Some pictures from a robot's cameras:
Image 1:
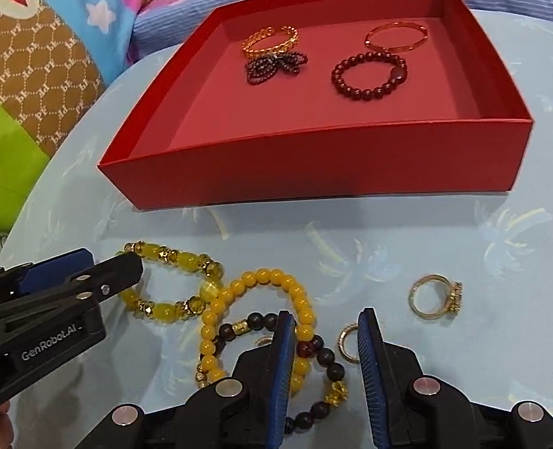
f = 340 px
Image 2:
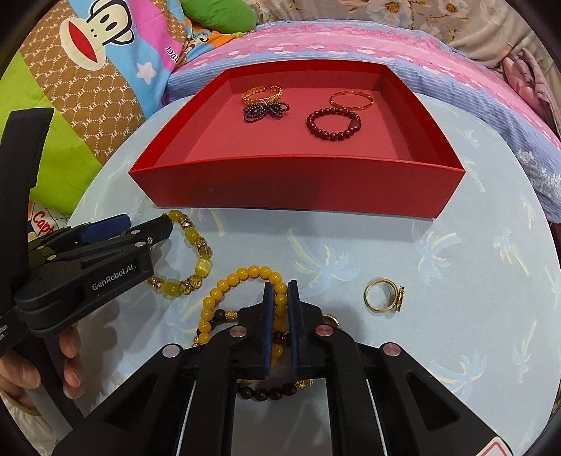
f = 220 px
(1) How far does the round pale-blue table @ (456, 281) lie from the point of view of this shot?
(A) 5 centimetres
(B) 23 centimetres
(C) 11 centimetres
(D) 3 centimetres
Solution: (C)
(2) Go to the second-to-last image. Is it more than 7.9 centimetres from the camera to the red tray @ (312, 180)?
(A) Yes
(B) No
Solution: (A)
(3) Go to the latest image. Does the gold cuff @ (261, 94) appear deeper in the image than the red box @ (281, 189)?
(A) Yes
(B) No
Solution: (A)
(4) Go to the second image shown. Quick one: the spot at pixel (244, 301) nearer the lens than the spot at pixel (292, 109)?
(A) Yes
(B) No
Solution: (A)
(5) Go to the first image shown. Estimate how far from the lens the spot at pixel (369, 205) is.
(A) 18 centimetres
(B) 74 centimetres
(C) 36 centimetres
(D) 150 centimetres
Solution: (A)
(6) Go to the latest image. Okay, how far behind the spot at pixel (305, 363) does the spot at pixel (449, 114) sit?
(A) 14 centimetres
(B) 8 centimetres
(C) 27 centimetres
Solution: (A)
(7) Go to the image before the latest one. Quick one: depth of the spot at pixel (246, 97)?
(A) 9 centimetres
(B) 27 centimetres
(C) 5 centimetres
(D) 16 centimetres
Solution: (B)
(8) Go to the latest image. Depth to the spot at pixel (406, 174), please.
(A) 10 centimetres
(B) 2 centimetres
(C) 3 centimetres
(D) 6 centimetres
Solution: (A)
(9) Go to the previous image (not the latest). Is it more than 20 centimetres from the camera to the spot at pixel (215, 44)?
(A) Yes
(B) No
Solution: (A)
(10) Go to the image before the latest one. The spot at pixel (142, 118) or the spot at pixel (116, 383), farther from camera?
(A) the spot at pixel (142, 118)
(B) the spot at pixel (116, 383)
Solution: (A)
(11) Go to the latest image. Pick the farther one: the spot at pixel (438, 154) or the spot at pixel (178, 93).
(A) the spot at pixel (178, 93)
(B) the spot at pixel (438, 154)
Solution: (A)
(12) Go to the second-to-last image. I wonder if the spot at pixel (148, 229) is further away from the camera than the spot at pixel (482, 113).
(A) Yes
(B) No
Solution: (A)
